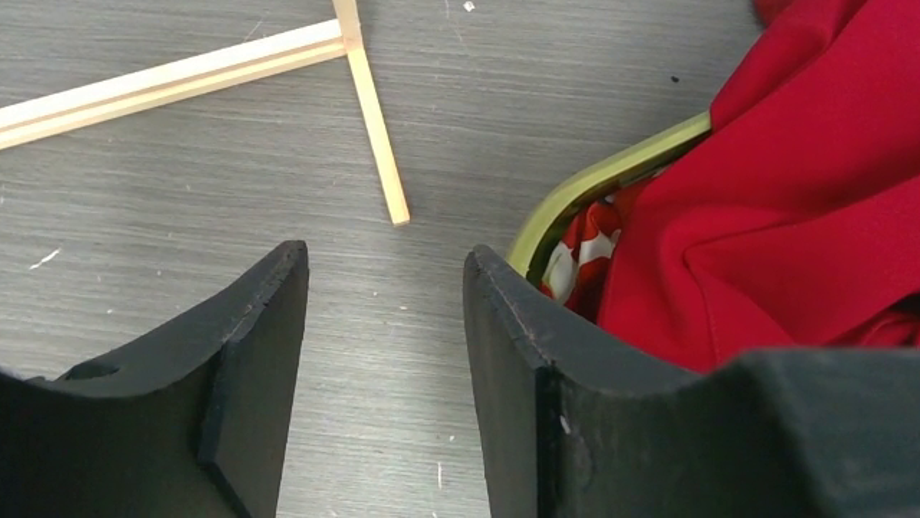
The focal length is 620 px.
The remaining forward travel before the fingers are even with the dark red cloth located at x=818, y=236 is 5.4 cm.
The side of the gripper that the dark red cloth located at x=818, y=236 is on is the right.
